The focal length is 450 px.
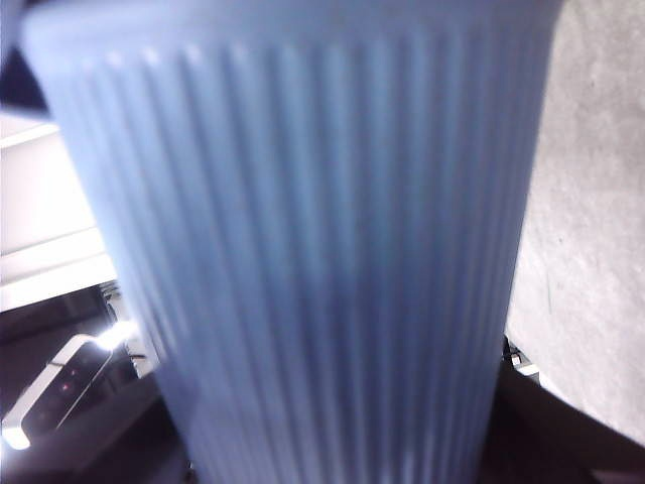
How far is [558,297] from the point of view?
0.36 metres

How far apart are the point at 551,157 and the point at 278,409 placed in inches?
11.52

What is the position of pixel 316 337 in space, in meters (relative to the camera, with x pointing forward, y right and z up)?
(0.061, -0.002, -0.013)

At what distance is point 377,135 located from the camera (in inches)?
2.01

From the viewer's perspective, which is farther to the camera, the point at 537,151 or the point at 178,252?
the point at 537,151

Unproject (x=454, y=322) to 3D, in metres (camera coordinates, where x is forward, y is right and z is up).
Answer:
(0.064, 0.017, -0.012)

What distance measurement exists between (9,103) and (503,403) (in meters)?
0.10

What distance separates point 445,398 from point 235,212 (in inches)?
1.69

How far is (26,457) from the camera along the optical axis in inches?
2.53

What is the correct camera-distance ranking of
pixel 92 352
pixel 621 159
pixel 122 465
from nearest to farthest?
1. pixel 122 465
2. pixel 621 159
3. pixel 92 352

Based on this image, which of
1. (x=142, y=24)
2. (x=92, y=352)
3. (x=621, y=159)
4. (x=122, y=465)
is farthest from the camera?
(x=92, y=352)

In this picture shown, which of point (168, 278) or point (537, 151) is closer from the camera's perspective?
point (168, 278)

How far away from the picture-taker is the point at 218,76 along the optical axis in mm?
48

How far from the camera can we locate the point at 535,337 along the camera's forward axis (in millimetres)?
436

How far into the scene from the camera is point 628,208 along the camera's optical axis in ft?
0.79

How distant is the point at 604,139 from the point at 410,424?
23.2 cm

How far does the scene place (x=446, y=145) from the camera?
5.3 centimetres

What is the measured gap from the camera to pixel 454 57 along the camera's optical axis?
0.162 feet

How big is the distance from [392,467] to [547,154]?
0.29 metres

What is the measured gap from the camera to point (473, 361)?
70 mm

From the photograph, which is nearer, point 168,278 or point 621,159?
point 168,278

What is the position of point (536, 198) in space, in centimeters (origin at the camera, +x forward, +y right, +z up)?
(34.4, 15.4, 3.2)
